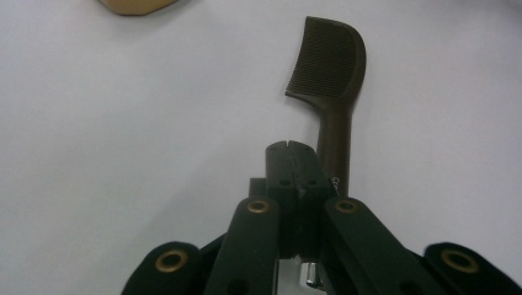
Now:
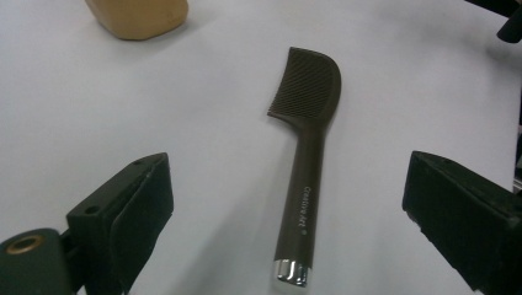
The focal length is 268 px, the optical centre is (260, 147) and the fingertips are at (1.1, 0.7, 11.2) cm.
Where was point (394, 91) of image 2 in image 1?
[425, 62]
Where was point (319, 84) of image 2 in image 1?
[341, 58]
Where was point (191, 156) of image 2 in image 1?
[203, 144]
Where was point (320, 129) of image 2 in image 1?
[345, 109]
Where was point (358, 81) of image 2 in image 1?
[384, 53]
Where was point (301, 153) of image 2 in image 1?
[326, 137]
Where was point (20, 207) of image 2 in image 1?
[22, 206]
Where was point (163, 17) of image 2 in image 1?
out of view
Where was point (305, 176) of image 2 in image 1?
[332, 164]
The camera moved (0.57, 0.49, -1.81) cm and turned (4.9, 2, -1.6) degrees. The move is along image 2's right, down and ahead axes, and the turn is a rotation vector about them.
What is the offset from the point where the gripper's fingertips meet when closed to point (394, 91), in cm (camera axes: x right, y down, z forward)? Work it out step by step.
In image 1: (425, 62)
Lens distortion: small
Without the rotation = (425, 62) rotated by (-4.9, -2, 1.6) degrees = (411, 92)
Shift in x = 411 − 394 = 17 px
Pixels from centre = 411 − 260 = 151 px
Depth = (focal length × move right − pixels from centre × move ahead) / shift = (268 × 0.57 − 151 × (-1.81)) / 17 = (152.76 − (-273.31)) / 17 = 426.07 / 17 = 25.1 cm
Right of the camera ≈ 12.7 cm
Down from the camera ≈ -5.3 cm
From the fingertips = (right, down, depth) − fingertips = (12.7, -5.3, 25.1) − (1.1, 0.7, 11.2) = (11.6, -6.0, 13.9) cm
Between the fingers? no
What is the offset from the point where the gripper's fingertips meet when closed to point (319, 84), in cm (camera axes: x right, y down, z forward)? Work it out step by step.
In image 1: (341, 58)
Lens distortion: small
Without the rotation = (341, 58) rotated by (-4.9, -2, 1.6) degrees = (331, 86)
Shift in x = 331 − 319 = 12 px
Pixels from centre = 331 − 260 = 71 px
Depth = (focal length × move right − pixels from centre × move ahead) / shift = (268 × 0.57 − 71 × (-1.81)) / 12 = (152.76 − (-128.51)) / 12 = 281.27 / 12 = 23.4 cm
Right of the camera = (x − centre x) × depth / focal length = (319 − 260) × 23.4 / 268 = 5.2 cm
Down from the camera = (y − centre y) × depth / focal length = (84 − 147) × 23.4 / 268 = -5.5 cm
From the fingertips = (right, down, depth) − fingertips = (5.2, -5.5, 23.4) − (1.1, 0.7, 11.2) = (4.1, -6.2, 12.2) cm
Between the fingers? no
